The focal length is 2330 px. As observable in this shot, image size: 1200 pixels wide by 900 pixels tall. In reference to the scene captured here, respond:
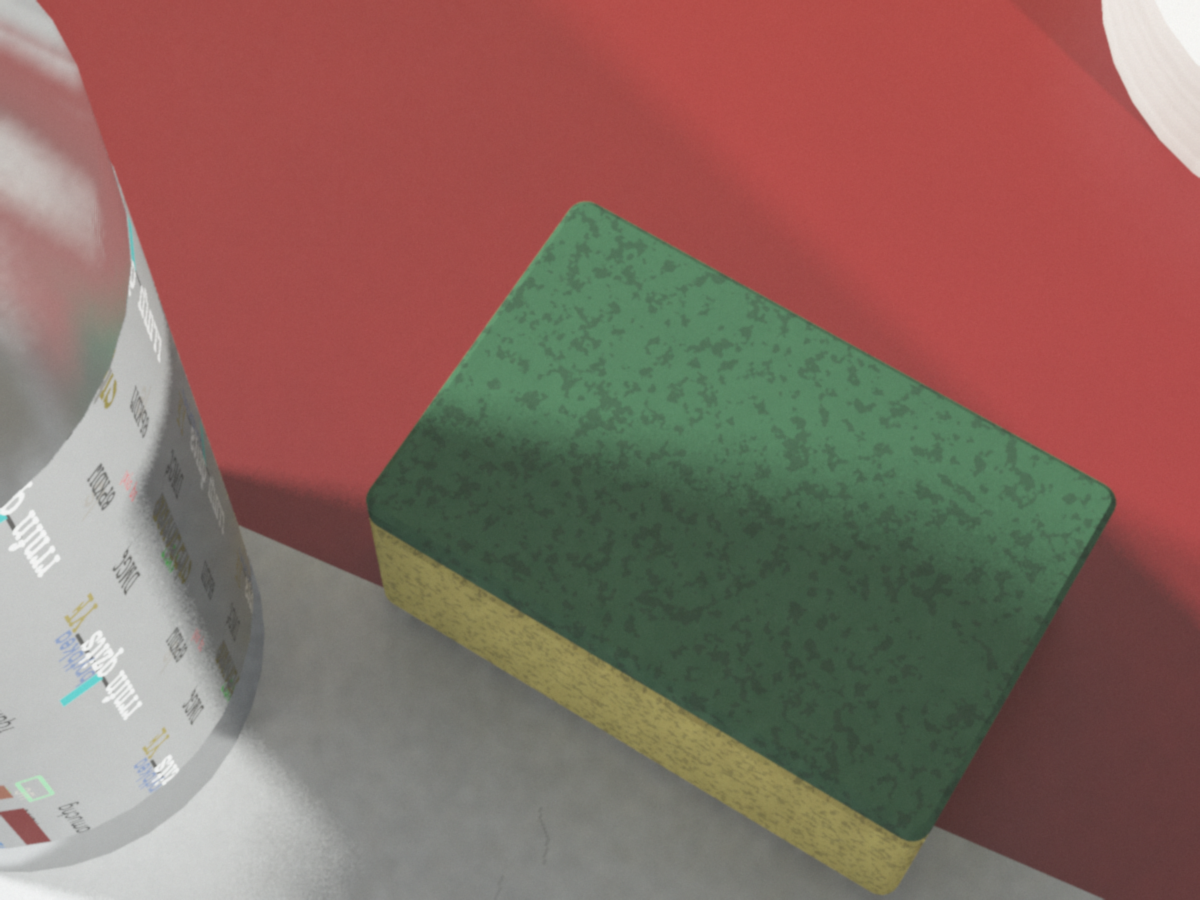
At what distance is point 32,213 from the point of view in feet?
0.717

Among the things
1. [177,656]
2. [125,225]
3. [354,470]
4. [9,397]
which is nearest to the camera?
[9,397]

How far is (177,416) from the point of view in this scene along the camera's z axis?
276 millimetres

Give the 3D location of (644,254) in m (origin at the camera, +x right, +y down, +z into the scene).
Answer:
(0.007, -0.029, 0.340)

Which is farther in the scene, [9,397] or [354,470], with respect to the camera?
[354,470]

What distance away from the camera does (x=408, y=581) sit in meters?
0.342

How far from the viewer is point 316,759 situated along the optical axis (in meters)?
0.350

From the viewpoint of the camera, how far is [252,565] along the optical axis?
362 millimetres

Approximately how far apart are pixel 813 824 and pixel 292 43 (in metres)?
0.165

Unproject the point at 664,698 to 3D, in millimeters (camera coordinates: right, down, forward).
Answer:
(9, 34, 321)

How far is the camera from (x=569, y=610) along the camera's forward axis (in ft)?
1.043

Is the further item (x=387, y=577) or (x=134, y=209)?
(x=134, y=209)

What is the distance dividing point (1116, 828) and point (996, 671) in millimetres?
49

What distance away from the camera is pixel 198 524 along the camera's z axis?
29.5cm

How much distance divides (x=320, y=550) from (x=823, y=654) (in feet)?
0.292

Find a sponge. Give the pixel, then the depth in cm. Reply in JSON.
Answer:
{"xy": [732, 541], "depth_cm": 32.2}

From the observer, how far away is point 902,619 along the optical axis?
0.318m

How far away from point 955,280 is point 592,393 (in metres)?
0.083
